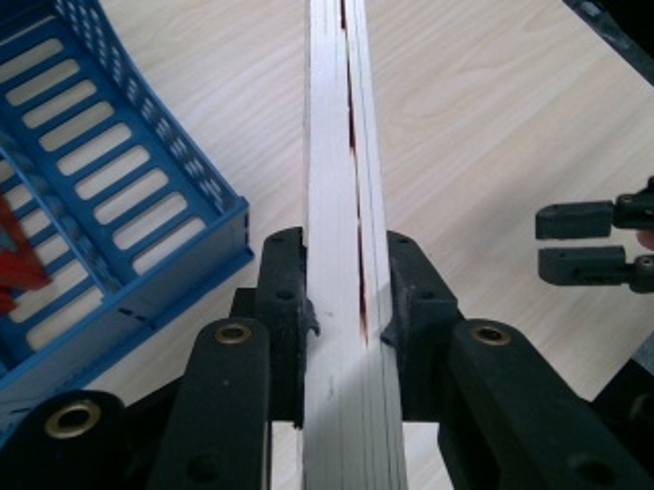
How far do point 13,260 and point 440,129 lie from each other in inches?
12.72

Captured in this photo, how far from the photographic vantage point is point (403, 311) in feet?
0.277

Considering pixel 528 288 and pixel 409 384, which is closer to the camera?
pixel 409 384

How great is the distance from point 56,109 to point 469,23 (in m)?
0.356

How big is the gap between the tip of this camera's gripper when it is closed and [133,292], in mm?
142

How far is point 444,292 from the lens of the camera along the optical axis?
84mm

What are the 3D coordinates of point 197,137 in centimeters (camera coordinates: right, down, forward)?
(-10.0, -8.3, 33.6)

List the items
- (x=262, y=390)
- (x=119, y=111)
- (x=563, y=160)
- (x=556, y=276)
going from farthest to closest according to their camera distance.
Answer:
(x=563, y=160) → (x=119, y=111) → (x=556, y=276) → (x=262, y=390)

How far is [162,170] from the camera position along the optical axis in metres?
0.323

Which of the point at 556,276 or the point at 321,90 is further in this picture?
the point at 556,276

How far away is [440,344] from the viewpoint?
3.24 inches

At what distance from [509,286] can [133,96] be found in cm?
30.5

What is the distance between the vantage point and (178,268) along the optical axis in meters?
0.235

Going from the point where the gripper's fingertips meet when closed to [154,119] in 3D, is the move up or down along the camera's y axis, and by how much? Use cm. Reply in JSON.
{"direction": "up", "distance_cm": 9.0}

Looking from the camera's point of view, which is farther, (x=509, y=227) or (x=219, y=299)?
(x=509, y=227)

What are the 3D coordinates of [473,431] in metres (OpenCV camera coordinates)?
(0.023, 0.029, 0.070)

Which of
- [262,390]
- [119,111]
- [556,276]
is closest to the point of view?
[262,390]

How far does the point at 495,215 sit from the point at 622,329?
12.7 centimetres

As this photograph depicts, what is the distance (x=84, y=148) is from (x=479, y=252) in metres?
0.308

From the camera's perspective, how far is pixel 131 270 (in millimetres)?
301

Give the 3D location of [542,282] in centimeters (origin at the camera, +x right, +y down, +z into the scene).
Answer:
(16.4, 2.9, 34.8)

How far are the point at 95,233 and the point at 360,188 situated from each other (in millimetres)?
263

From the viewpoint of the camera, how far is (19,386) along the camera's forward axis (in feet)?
0.666

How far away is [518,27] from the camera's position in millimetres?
412

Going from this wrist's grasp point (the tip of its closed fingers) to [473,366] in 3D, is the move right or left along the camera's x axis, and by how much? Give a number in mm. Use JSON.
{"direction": "right", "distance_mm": 19}

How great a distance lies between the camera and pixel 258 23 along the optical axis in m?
0.373

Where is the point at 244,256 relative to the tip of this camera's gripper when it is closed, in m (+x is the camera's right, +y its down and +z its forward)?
(-0.061, 0.000, 0.197)
